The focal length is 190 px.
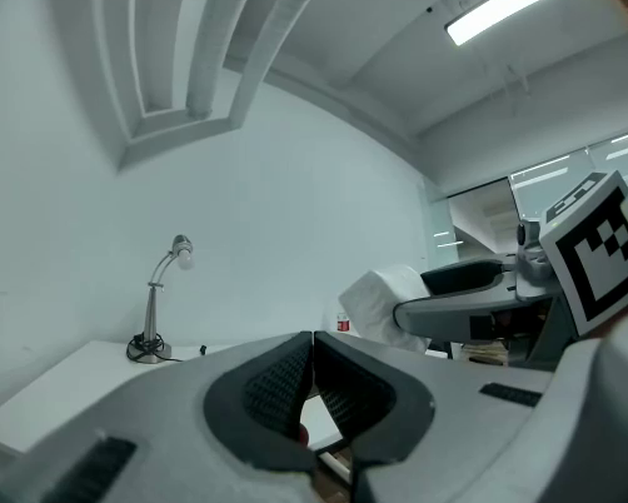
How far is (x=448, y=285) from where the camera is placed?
7.15 inches

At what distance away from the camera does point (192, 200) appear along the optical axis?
0.740m

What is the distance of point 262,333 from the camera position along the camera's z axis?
82.6 cm

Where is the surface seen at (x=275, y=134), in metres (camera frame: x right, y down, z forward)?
(-0.234, -0.720, 1.027)

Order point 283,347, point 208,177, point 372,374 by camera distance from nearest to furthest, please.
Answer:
point 372,374 < point 283,347 < point 208,177

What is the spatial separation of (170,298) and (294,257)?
603mm

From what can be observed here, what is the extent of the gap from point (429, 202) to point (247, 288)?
2.249m

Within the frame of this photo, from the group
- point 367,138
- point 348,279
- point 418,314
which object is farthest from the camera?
point 367,138

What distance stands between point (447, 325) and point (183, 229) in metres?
0.896

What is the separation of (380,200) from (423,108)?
7.124 feet

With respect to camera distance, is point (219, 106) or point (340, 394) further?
point (219, 106)

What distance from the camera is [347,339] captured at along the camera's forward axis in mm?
99

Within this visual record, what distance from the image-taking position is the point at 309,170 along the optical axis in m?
1.118

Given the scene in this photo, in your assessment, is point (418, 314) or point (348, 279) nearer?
point (418, 314)

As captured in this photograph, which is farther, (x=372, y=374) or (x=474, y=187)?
(x=474, y=187)

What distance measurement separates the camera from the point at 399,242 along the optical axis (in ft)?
5.039

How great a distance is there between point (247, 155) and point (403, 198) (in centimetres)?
146.8

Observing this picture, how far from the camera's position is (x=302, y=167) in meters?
1.095

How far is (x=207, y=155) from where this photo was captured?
2.608 ft

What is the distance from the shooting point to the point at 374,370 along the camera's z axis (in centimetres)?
6.7

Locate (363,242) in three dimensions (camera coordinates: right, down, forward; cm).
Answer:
(34.1, -6.3, 127.8)

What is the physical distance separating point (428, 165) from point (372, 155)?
1707 mm

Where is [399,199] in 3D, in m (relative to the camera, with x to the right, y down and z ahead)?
(0.810, -0.484, 1.654)
